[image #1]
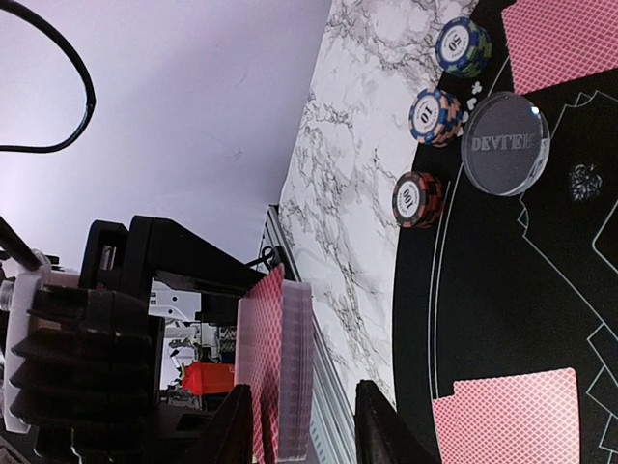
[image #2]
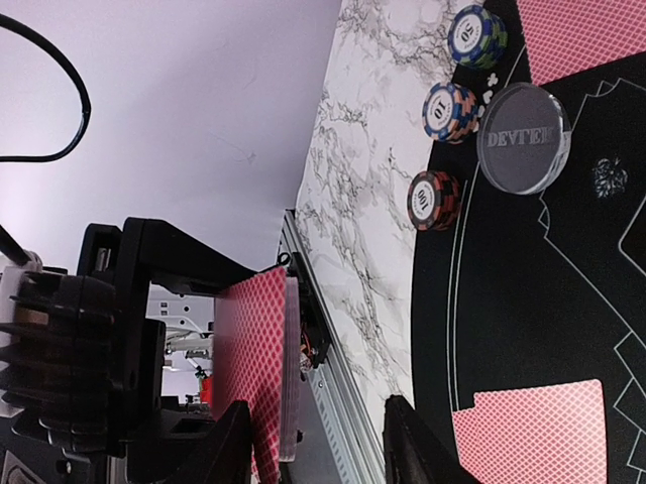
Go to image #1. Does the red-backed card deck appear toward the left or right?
right

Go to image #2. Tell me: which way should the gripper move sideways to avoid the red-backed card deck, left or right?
left

